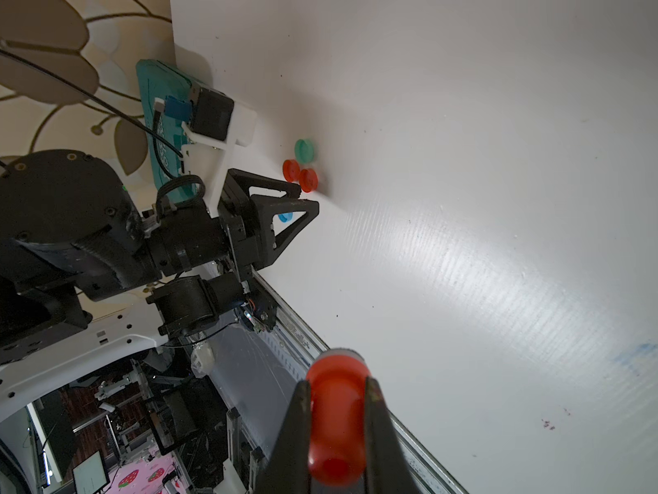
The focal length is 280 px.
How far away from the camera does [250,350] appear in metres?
0.575

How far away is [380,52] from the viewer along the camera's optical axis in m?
0.217

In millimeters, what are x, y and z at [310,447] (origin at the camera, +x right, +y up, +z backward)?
(-5, -53, -80)

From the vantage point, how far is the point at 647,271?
0.487 ft

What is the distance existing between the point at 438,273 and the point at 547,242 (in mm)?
81

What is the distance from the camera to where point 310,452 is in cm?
7.9

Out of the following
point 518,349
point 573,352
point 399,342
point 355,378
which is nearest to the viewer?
point 355,378

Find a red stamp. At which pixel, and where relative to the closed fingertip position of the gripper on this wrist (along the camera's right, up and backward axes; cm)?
[335, 423], offset (-0.1, 0.0, 1.4)

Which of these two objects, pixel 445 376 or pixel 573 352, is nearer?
pixel 573 352

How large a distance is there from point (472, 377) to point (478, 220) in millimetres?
134

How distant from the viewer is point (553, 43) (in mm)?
148

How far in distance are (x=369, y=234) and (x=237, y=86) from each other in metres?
0.256

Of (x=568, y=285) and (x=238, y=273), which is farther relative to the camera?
(x=238, y=273)

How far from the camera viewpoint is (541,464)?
0.726 feet

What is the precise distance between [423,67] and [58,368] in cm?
50.8

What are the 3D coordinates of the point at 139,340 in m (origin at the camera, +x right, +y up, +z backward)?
(-0.269, -0.124, -0.405)

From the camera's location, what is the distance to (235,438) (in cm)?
82.6

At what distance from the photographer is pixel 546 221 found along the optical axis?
174 mm
